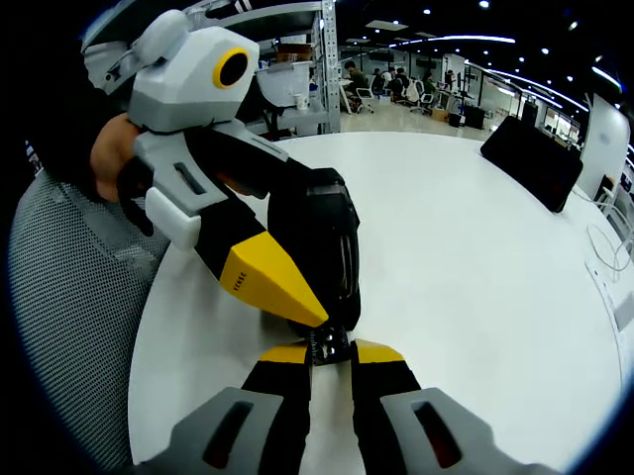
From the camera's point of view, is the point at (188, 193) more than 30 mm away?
Yes.
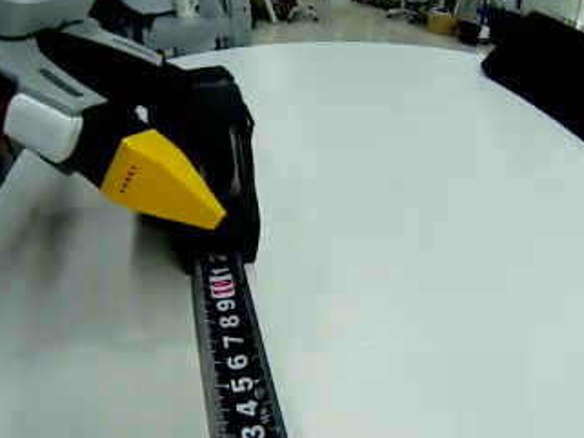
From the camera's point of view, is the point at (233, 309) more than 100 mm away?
Yes.
